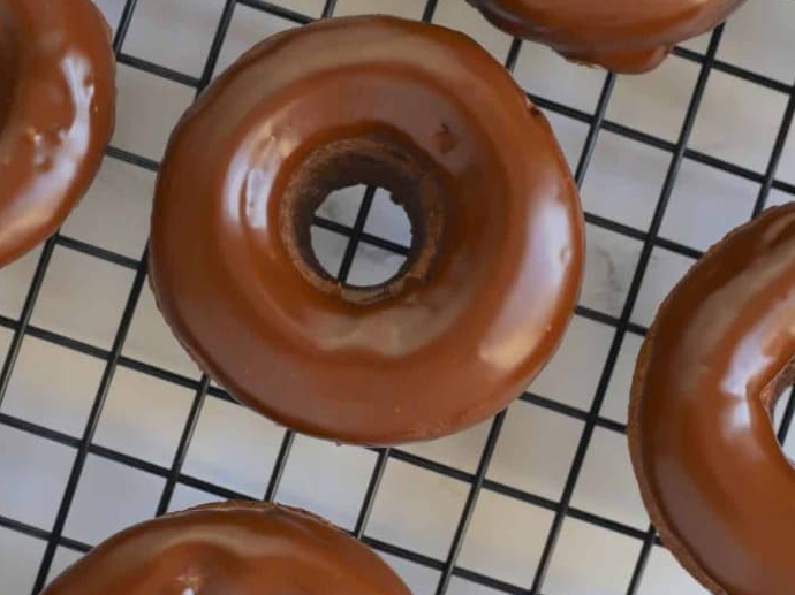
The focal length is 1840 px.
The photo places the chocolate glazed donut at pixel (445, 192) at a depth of 0.33 meters.
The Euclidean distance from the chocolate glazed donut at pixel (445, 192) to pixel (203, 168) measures 0.04 meters.
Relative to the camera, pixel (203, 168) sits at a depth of 0.32 meters.
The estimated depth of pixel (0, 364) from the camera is 0.36 meters.
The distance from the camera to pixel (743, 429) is 0.33 meters.
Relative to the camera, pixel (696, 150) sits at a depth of 0.36 meters.
